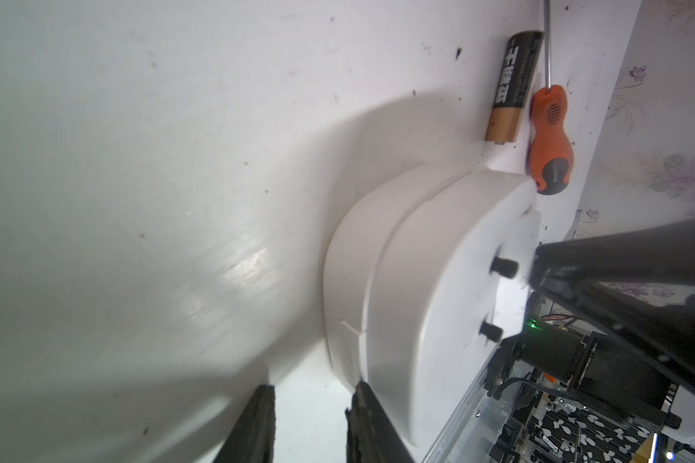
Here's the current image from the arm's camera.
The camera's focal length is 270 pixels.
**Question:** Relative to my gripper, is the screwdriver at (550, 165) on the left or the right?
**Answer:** right

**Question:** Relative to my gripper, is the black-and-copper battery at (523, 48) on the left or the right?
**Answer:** right

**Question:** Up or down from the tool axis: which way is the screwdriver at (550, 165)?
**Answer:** up

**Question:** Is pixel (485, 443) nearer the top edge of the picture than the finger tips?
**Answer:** no

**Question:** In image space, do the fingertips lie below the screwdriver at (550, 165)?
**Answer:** yes

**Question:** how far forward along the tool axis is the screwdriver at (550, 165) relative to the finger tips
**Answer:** 14.3 cm

